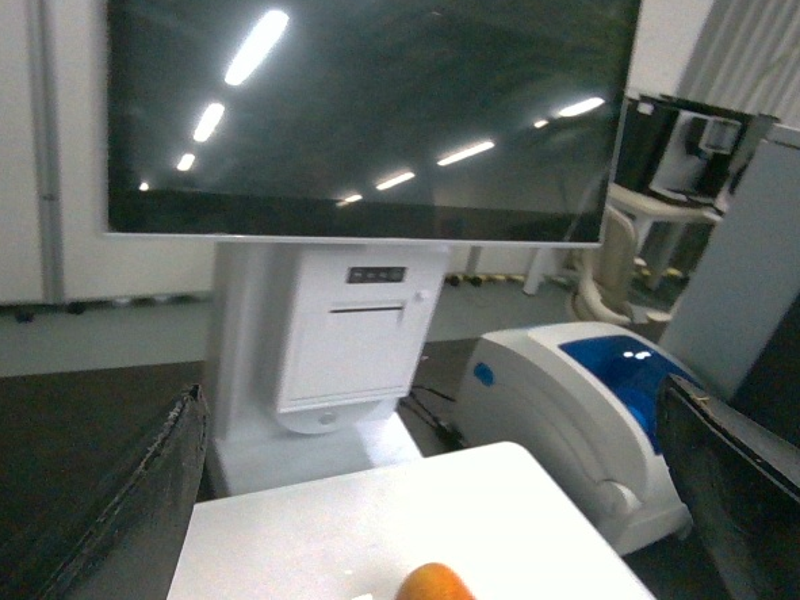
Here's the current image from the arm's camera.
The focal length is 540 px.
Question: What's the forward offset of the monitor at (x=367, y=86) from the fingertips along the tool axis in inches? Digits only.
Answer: 10.8

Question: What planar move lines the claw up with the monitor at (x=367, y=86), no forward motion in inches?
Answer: 0.6 left and 0.3 up

